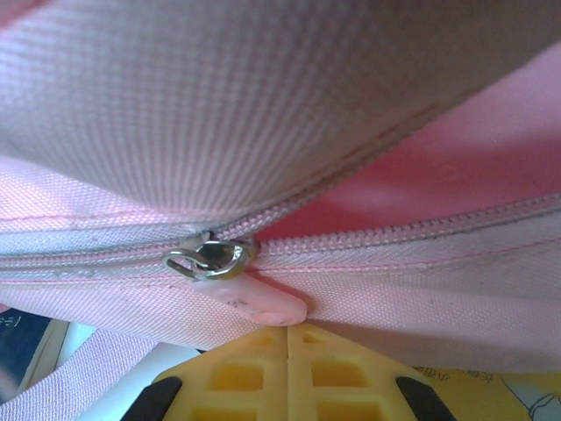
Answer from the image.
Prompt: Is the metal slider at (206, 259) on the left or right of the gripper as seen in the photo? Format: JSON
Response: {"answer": "left"}

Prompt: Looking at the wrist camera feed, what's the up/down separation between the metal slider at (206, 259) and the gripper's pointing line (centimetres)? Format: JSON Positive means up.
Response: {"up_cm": 2.8}

